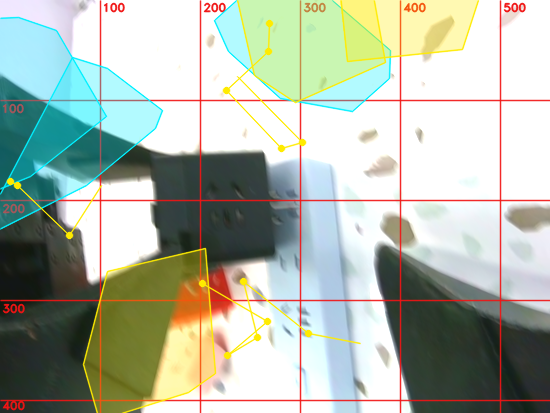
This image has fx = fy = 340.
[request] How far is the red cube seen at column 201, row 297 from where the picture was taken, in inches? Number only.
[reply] 10.9
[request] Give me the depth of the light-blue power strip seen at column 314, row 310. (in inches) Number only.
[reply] 7.7
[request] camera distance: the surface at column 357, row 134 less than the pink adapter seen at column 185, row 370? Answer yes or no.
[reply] Yes.
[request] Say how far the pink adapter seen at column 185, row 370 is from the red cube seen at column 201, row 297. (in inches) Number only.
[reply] 2.4
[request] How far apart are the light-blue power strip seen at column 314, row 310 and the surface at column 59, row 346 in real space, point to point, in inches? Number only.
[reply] 5.7
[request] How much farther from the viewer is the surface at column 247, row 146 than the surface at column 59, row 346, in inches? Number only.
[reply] 8.3
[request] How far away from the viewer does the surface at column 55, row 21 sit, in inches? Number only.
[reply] 26.5
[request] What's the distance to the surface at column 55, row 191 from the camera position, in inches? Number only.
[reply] 7.7
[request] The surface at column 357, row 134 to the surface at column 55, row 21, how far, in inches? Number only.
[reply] 30.1
